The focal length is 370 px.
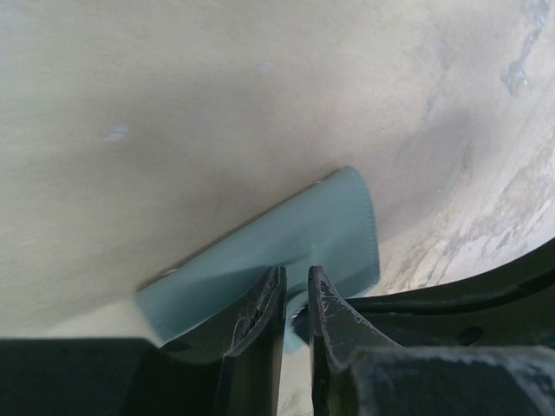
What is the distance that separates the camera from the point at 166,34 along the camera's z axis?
0.11 metres

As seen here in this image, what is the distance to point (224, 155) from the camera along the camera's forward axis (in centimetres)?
14.0

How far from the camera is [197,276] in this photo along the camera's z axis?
0.14 meters

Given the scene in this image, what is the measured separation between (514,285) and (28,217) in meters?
0.15

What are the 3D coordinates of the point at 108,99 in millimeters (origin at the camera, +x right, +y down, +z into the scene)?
(-48, -31, 113)

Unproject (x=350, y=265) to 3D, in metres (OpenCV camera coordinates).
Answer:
(0.035, 0.028, 0.176)

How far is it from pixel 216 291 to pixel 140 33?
0.301 ft

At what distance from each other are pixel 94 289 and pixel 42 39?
0.08 metres

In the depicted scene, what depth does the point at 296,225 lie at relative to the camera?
0.15 metres

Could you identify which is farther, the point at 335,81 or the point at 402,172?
the point at 402,172

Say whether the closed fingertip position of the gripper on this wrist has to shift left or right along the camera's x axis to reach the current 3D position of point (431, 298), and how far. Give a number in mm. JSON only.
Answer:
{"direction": "right", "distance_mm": 51}

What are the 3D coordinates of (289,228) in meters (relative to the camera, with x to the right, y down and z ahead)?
(0.005, 0.008, 0.149)

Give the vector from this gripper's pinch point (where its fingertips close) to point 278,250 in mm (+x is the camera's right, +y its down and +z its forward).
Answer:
(-7, -10, 2)

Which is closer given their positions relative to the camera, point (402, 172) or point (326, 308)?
point (326, 308)

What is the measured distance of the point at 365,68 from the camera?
157mm

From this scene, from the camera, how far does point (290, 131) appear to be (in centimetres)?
15.1

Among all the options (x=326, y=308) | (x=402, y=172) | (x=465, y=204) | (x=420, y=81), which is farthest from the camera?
(x=465, y=204)

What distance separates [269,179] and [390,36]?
82 mm

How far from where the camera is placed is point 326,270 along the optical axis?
16.8 centimetres

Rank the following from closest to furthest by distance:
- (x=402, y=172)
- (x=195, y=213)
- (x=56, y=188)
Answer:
(x=56, y=188) → (x=195, y=213) → (x=402, y=172)

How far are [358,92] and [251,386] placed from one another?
131mm

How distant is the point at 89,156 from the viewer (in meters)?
0.12

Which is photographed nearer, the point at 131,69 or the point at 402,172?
the point at 131,69

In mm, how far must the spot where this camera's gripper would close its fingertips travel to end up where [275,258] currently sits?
11

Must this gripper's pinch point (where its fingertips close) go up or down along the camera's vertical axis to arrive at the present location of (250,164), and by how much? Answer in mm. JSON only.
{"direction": "up", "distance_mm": 43}

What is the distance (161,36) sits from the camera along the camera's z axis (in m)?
0.11

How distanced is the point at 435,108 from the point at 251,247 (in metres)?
0.13
